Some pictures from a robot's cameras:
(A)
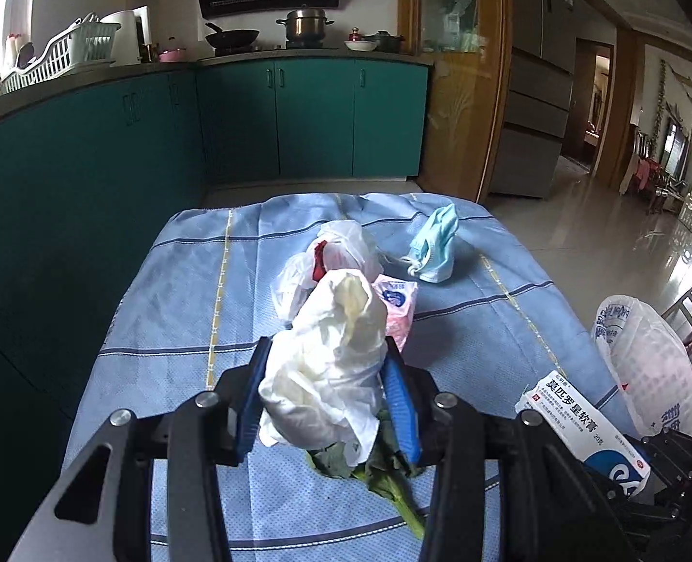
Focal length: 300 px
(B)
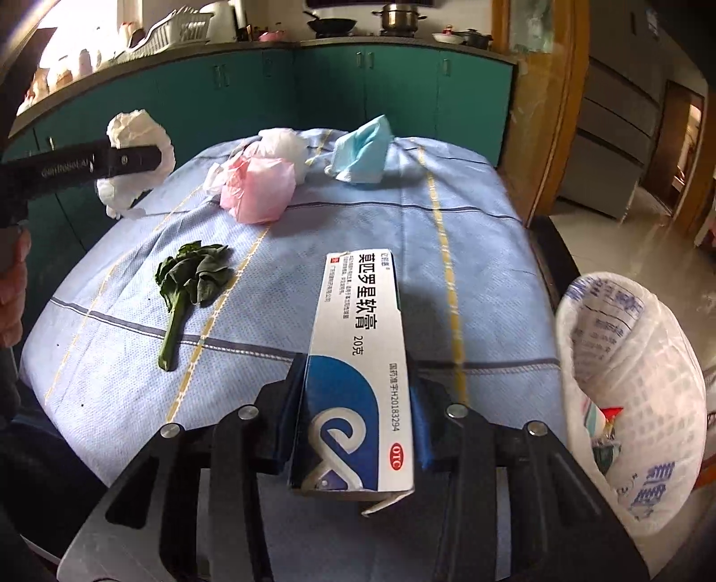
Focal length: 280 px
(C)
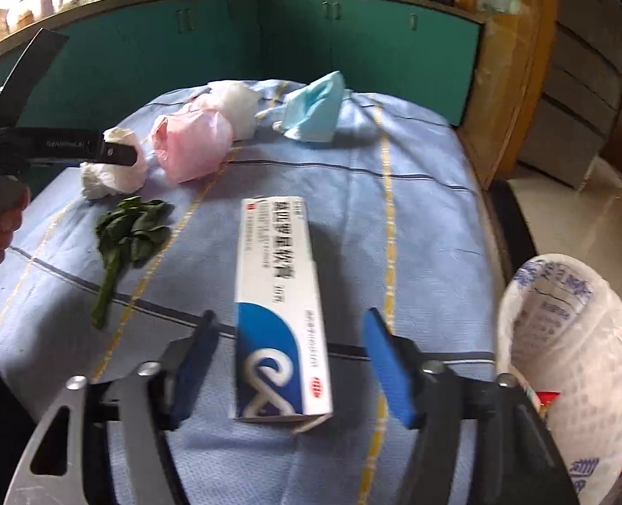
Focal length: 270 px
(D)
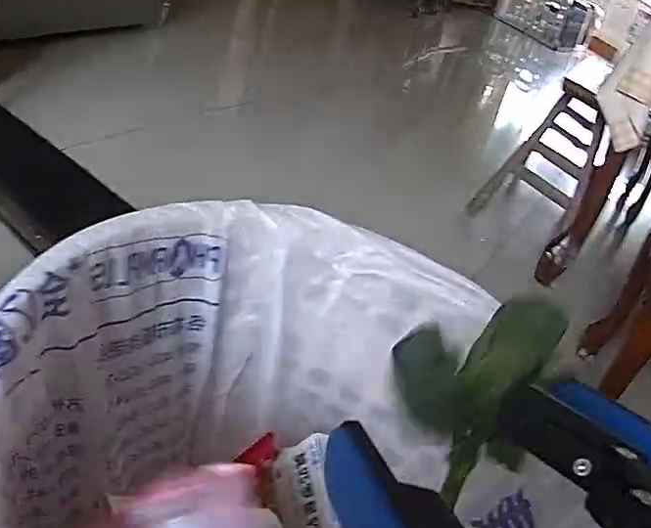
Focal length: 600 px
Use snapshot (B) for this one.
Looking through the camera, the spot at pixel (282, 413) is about 7.7 cm away.
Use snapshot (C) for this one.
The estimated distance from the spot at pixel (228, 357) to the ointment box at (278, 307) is 4.2 cm.
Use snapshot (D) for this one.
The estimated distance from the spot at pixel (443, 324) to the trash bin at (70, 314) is 19.8 cm.
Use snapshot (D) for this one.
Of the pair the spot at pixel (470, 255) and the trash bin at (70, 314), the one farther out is the spot at pixel (470, 255).
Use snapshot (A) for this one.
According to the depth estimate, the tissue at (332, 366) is 10.4 cm from the camera.
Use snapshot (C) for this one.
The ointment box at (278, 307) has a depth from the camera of 12.9 cm.
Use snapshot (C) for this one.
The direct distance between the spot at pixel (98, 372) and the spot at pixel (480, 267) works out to 26.9 cm.
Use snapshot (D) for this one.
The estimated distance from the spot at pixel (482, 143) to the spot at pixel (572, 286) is 81.6 cm.
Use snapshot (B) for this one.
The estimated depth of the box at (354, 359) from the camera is 10.4 cm.
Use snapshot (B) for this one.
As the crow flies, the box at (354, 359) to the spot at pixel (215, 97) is 112.0 cm.
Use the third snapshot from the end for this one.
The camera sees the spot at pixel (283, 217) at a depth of 25.4 cm.
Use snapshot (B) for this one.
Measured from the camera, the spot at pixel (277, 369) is 14.6 cm away.
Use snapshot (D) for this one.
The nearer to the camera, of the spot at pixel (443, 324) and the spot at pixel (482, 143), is the spot at pixel (443, 324).
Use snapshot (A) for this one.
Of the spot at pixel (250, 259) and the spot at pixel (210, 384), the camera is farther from the spot at pixel (250, 259).
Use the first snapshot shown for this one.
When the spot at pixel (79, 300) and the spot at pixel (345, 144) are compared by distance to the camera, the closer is the spot at pixel (79, 300).
